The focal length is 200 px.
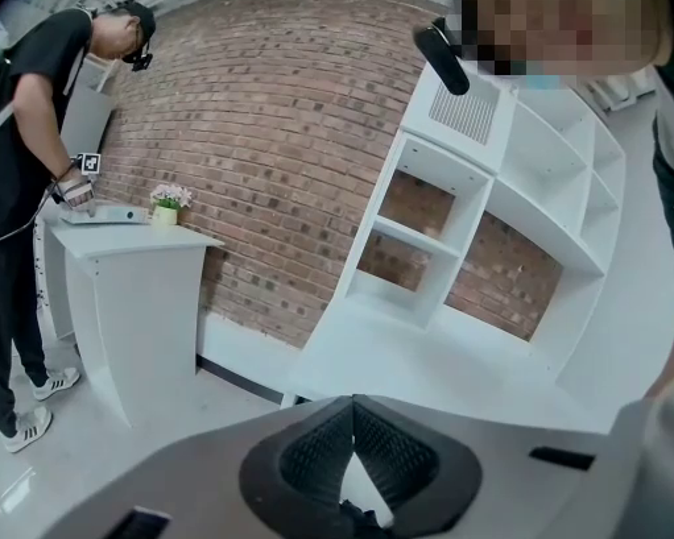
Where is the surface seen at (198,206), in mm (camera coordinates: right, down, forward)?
(-667, -318, 851)

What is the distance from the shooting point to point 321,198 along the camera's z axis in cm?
79.6

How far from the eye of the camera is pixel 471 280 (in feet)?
2.534

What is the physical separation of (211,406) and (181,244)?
757 millimetres

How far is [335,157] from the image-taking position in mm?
768

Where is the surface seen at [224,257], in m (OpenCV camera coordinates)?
(-0.522, -0.063, 0.869)

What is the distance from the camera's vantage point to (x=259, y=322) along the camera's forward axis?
0.893 meters

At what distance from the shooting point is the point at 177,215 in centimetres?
84.3

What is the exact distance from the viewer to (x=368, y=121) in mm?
733

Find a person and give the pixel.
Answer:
(15, 191)

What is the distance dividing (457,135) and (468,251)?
49.9cm

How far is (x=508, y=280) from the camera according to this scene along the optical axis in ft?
2.464

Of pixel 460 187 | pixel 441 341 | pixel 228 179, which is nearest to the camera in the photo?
pixel 441 341

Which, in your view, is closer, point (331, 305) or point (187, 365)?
point (331, 305)

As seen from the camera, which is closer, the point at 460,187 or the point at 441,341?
the point at 441,341

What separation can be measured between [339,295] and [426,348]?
0.863ft

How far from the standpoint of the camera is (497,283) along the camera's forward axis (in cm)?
76.0

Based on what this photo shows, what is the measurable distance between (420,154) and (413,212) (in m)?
0.281
